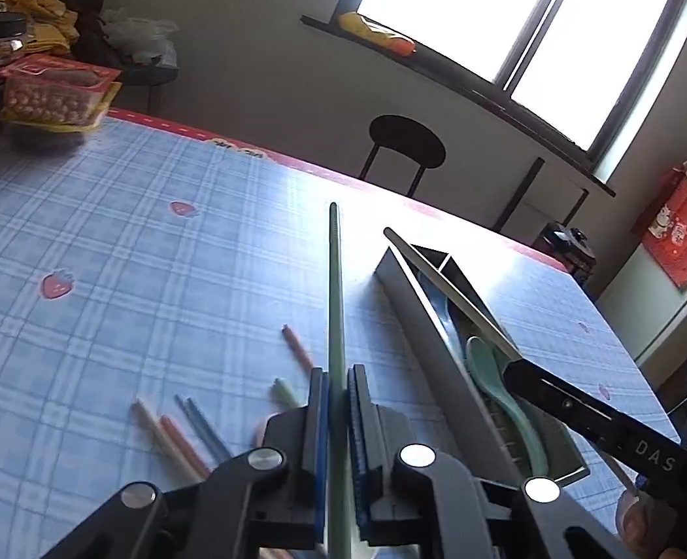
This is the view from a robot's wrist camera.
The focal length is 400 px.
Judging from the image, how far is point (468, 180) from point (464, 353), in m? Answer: 1.247 meters.
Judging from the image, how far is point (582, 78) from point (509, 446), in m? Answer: 1.734 meters.
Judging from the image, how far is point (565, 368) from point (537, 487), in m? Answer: 0.461 meters.
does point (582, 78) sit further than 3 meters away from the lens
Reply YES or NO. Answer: NO.
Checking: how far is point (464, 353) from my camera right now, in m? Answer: 0.364 meters.
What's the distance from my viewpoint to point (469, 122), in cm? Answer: 131.7 centimeters.
